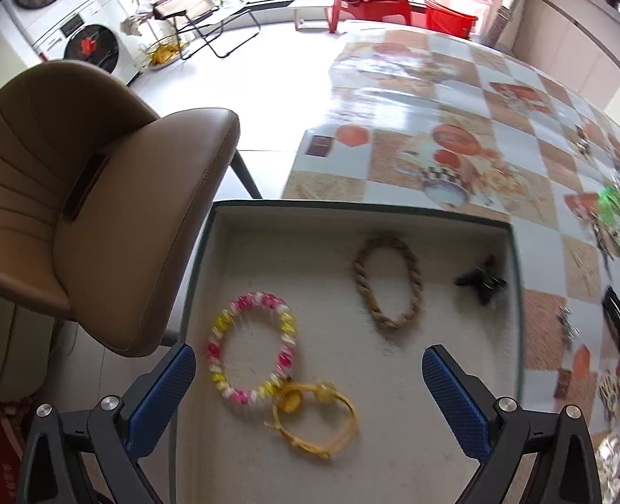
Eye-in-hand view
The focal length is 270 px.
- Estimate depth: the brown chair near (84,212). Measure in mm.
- approximately 417 millimetres
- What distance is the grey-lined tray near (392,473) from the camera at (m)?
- approximately 0.128 metres
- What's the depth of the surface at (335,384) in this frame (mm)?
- approximately 156 millimetres
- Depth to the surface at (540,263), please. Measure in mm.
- approximately 171 millimetres
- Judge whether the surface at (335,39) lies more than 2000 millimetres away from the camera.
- no
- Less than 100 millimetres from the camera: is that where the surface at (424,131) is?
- no
